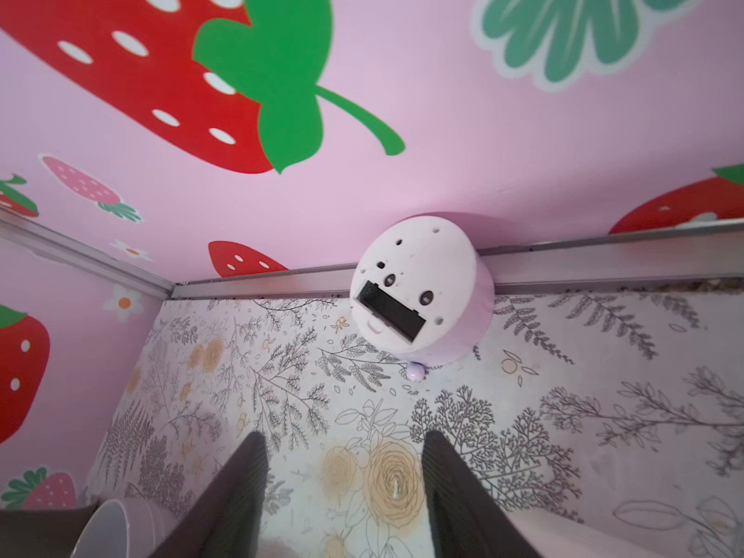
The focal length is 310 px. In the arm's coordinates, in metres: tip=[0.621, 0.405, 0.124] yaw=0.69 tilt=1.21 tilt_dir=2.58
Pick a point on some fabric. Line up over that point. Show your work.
Fabric: at (614, 411)
Spot straight below the gripper: (473, 481)
Gap right in the picture: about 0.067 m
Gap up in the picture: about 0.021 m
Picture right, in the arm's axes = (cos(yaw), sin(yaw)) = (cos(0.69), sin(0.69)) = (0.771, 0.637)
Picture up, in the arm's axes = (-sin(yaw), cos(yaw)) = (-0.637, 0.771)
Move = gap right * picture right + gap up * picture up = 0.067 * (0.771, 0.637) + 0.021 * (-0.637, 0.771) = (0.038, 0.059) m
Target = tip + move = (0.621, 0.405) + (0.038, 0.059) = (0.659, 0.464) m
Distance to move = sqrt(0.038^2 + 0.059^2) = 0.070 m
Lined up before moving (within 0.02 m)? 0.070 >= 0.02, so no
